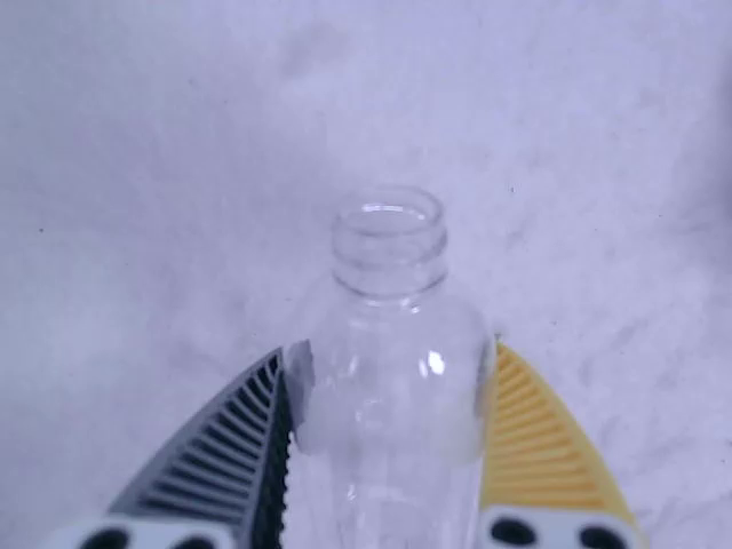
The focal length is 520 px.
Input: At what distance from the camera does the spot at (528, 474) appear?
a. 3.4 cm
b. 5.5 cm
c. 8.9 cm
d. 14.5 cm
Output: c
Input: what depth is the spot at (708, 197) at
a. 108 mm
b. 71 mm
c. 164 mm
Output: c
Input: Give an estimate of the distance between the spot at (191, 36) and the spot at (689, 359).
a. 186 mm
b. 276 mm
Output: a
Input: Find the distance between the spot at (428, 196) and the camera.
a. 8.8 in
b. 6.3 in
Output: b
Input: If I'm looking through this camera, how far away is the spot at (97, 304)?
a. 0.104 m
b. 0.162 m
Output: b
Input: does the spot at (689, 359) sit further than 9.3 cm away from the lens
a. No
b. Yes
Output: b
